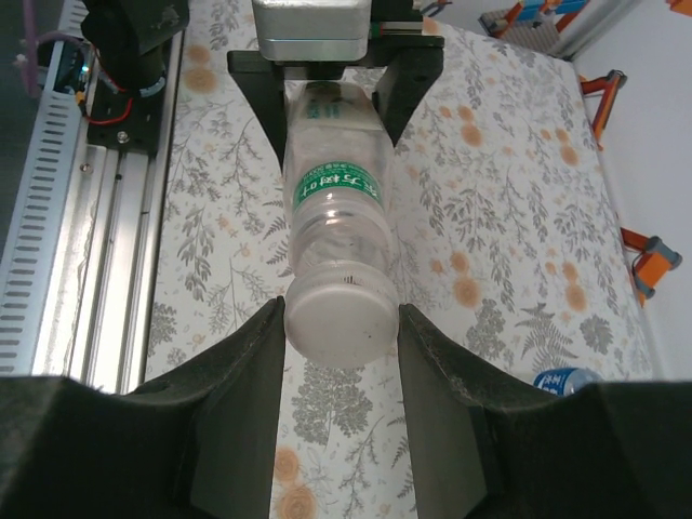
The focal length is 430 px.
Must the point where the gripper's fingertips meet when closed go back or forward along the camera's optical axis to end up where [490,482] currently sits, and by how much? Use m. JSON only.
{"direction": "back", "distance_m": 0.088}

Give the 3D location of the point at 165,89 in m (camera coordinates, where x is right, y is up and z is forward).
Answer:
(-0.219, 0.203, 0.508)

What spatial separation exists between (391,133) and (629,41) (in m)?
0.78

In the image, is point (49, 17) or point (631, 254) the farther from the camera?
point (631, 254)

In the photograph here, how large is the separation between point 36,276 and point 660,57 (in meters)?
0.96

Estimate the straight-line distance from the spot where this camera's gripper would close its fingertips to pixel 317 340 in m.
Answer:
0.01

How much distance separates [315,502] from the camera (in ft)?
1.37

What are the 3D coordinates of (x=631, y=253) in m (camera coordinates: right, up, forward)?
(0.493, 0.007, 0.732)

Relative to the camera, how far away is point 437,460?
87mm

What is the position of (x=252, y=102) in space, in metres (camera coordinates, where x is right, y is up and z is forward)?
(-0.052, 0.085, 0.231)

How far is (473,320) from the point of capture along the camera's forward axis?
0.55 metres

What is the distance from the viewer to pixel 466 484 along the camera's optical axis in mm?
68

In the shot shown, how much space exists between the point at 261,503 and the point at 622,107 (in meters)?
0.92

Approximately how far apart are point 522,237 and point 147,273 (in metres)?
0.51

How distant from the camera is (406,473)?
1.507 feet

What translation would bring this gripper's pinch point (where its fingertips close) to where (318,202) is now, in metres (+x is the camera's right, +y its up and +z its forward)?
(-0.010, 0.041, 0.023)

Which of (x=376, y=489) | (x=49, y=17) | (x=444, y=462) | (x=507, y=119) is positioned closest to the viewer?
(x=444, y=462)

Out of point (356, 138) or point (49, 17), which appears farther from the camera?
point (49, 17)

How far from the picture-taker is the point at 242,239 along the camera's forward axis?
482 mm

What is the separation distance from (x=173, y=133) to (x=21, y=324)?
0.831 ft

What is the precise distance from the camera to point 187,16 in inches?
16.77

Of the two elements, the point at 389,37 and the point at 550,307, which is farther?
the point at 550,307

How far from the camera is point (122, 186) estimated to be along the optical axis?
456 mm

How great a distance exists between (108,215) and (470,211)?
0.46 meters

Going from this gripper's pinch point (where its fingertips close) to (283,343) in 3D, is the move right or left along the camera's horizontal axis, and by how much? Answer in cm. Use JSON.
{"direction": "left", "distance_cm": 2.0}

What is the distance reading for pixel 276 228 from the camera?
1.641 ft

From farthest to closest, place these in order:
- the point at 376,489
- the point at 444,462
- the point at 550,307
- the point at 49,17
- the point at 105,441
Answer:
the point at 550,307 > the point at 49,17 > the point at 376,489 > the point at 444,462 > the point at 105,441
